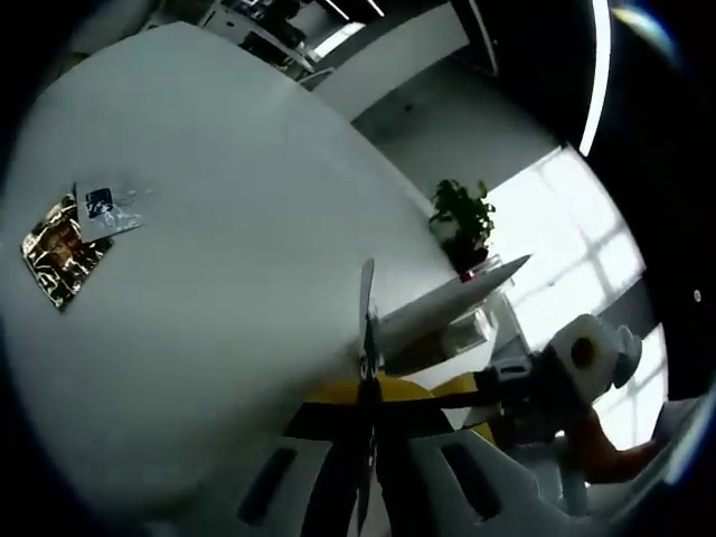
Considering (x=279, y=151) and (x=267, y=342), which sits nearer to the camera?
(x=267, y=342)

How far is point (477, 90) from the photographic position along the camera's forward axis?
2269mm

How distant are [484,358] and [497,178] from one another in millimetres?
2261

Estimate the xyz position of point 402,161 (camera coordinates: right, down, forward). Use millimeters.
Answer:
(500, -1361, 2793)

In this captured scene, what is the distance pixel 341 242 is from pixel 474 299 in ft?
0.682

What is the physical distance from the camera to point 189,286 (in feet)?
0.422

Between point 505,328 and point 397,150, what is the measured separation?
250.8 centimetres

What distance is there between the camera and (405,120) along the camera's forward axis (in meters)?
2.782

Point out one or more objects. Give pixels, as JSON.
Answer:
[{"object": "sachet", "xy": [65, 255]}]

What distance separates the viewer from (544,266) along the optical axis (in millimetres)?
1904

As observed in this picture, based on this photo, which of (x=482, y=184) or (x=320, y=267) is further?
(x=482, y=184)

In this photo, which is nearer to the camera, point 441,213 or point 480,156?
point 441,213

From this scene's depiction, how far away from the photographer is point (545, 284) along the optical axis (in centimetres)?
188.4

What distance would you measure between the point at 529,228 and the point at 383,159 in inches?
72.97

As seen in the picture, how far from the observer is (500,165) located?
217.4 cm

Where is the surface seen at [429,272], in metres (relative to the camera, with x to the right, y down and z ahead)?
(0.180, 0.012, 0.630)

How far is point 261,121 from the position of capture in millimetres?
323

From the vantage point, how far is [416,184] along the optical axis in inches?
105.98
